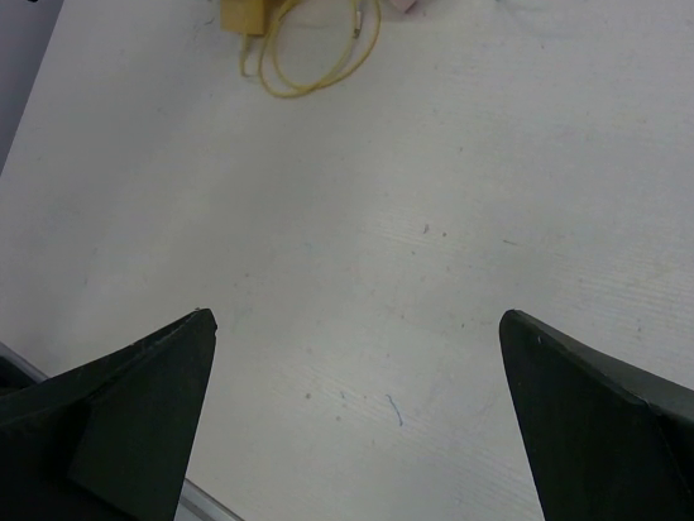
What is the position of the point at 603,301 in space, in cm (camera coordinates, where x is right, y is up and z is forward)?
(16.0, -2.6, 30.4)

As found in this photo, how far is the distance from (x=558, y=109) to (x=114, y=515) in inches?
13.72

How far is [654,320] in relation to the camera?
289 millimetres

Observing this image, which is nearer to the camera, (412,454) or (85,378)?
(85,378)

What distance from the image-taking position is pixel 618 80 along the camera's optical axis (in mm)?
324

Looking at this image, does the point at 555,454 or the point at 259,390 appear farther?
the point at 259,390

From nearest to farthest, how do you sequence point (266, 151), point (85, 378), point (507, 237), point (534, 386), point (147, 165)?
point (85, 378), point (534, 386), point (507, 237), point (266, 151), point (147, 165)

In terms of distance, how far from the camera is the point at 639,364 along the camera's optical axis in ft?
0.948

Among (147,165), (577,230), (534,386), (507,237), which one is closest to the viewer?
(534,386)

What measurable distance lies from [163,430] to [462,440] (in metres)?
0.262

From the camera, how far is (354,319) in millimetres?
387

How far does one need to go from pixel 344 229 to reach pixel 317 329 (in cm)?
8.4

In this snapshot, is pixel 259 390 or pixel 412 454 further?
pixel 259 390

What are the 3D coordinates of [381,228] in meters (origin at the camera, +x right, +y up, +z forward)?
(0.027, 0.025, 0.391)

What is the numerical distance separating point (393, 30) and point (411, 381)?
28.9 cm

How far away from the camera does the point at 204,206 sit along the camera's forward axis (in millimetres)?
491

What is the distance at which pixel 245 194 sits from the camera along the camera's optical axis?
46.7 centimetres

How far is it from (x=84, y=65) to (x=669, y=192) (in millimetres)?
676

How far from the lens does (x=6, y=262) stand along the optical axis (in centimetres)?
64.8

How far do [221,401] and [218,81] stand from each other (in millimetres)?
319

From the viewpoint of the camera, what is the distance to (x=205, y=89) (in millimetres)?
523

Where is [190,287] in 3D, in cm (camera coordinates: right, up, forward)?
(-15.0, -2.6, 48.0)

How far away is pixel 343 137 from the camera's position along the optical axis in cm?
42.6
